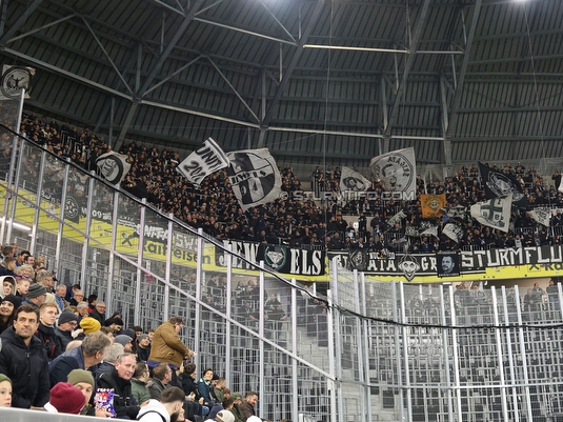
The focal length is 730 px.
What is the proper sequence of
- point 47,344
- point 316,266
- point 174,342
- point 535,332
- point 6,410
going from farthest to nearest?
point 316,266, point 535,332, point 174,342, point 47,344, point 6,410

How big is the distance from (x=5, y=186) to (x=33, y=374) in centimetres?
815

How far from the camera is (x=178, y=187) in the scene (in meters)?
28.3

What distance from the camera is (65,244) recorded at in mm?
12542

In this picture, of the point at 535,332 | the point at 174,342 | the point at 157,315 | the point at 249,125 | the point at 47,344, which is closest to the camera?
the point at 47,344

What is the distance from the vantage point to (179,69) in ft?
92.5

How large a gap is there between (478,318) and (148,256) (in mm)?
8419

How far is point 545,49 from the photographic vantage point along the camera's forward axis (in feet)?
104

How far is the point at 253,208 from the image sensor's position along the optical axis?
2910cm

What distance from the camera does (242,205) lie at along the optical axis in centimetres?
2597

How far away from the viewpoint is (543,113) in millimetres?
34632

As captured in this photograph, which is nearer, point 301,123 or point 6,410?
point 6,410

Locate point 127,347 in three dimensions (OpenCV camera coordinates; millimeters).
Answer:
(-1513, 1357, 7482)

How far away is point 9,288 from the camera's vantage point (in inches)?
291

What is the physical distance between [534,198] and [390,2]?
10068 millimetres

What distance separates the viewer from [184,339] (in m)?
10.8

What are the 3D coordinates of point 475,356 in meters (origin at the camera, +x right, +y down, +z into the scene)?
(4.39, 3.29, 16.35)

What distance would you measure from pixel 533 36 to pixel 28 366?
2979 cm

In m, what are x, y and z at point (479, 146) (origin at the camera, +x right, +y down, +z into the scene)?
(9.72, -3.16, 35.23)

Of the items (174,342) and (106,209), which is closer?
(174,342)

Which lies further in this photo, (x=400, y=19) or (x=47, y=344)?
(x=400, y=19)

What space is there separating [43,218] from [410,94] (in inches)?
930

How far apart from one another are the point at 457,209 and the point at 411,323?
14925 millimetres
